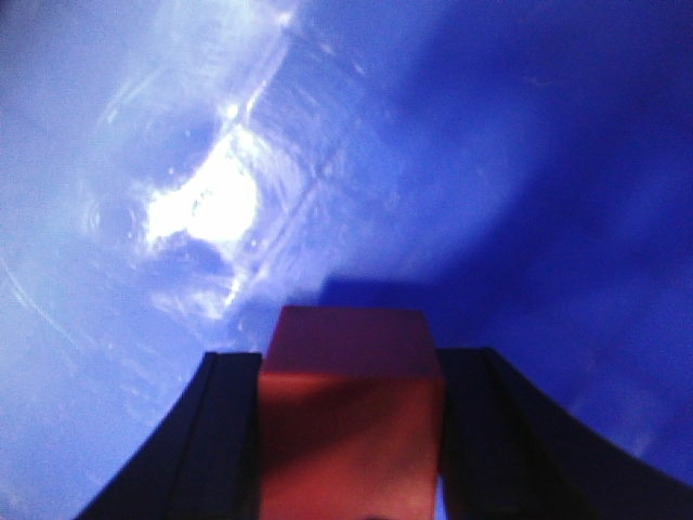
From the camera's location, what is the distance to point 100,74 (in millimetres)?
159

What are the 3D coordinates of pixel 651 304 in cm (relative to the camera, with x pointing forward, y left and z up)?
(16.1, -9.1, -1.9)

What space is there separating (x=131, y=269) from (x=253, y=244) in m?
0.039

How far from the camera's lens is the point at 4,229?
0.164 meters

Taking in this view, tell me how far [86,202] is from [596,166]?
0.502ft

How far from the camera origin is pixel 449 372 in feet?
0.331

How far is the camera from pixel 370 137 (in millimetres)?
159

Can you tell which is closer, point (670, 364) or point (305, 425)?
point (305, 425)

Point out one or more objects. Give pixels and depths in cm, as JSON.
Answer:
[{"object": "cube", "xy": [351, 417], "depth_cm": 9.3}, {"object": "crate", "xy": [218, 206], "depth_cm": 16.2}]

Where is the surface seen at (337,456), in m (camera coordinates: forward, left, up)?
(0.095, 0.002, -0.038)

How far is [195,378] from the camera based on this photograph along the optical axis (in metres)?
0.101

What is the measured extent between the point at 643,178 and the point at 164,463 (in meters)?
0.148

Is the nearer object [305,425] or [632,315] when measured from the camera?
[305,425]

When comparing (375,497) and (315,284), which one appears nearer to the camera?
(375,497)

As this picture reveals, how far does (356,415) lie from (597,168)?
11.1 centimetres

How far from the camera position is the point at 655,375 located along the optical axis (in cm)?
16.3

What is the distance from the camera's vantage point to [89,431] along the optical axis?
0.168 m

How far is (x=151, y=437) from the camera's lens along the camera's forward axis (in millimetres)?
84
